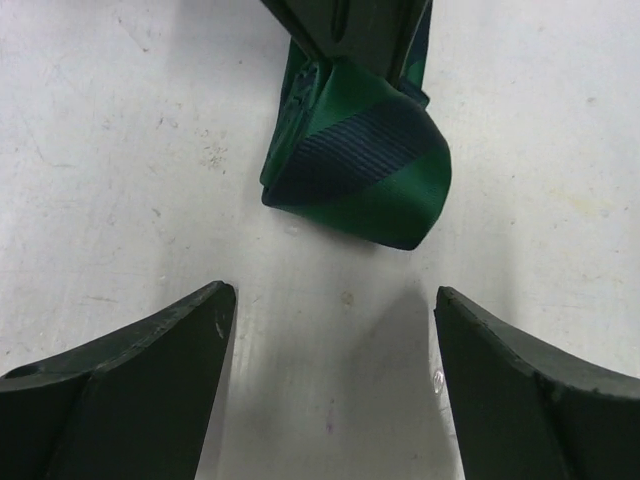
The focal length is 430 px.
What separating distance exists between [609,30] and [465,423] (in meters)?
0.20

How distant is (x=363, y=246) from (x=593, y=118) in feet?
0.41

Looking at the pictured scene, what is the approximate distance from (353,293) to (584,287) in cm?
9.4

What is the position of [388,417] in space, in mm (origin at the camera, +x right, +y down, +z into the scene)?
(24, 62, 149)

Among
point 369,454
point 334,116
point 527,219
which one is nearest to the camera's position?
point 334,116

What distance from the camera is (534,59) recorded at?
194 mm

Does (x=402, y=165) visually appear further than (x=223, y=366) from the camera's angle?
No

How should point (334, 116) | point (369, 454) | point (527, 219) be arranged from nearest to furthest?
point (334, 116) < point (369, 454) < point (527, 219)

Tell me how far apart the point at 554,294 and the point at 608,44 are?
13.0cm

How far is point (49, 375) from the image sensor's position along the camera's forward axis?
7.2cm

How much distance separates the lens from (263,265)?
161 mm

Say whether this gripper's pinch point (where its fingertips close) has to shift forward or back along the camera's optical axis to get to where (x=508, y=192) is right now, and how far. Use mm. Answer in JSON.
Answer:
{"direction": "forward", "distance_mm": 26}

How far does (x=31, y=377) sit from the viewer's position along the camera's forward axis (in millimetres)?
71

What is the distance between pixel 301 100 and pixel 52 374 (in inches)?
3.95

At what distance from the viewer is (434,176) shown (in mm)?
128

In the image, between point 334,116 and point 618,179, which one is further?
point 618,179

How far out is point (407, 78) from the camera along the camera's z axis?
15.9cm

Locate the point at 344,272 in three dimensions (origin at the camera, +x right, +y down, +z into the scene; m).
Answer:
(0.009, 0.012, 0.162)

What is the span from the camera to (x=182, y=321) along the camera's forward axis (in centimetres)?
10.9

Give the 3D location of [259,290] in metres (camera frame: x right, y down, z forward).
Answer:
(-0.022, 0.018, 0.159)

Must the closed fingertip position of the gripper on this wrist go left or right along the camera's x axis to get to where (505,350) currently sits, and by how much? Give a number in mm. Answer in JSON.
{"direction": "right", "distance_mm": 33}

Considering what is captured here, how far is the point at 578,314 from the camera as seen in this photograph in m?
0.16

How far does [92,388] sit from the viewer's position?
0.07m

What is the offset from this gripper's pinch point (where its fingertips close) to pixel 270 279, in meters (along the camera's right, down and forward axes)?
(-0.022, -0.004, 0.011)

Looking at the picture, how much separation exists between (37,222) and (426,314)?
146 mm

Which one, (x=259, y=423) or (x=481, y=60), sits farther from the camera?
(x=481, y=60)

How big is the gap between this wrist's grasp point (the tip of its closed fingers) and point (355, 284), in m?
0.01
